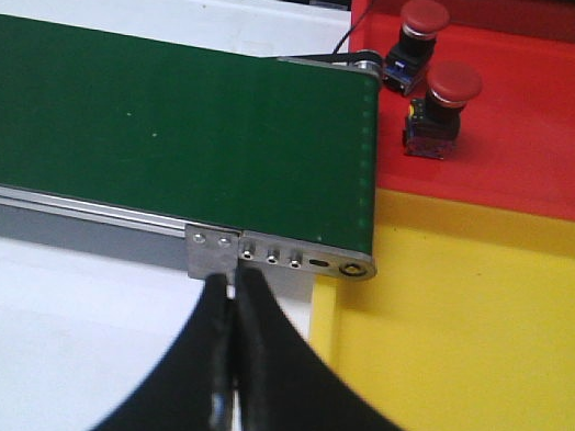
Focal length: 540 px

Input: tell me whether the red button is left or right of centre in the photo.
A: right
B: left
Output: A
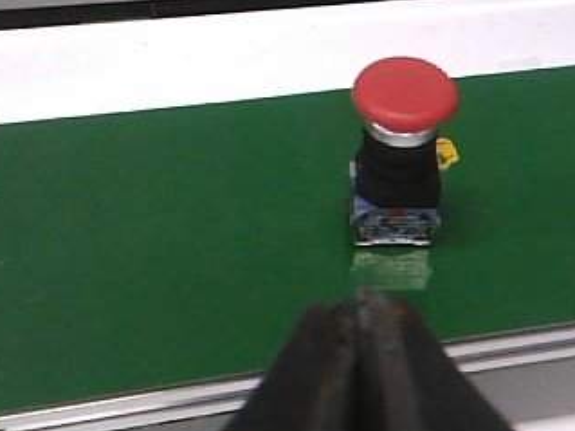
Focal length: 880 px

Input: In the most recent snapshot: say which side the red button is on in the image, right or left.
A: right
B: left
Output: A
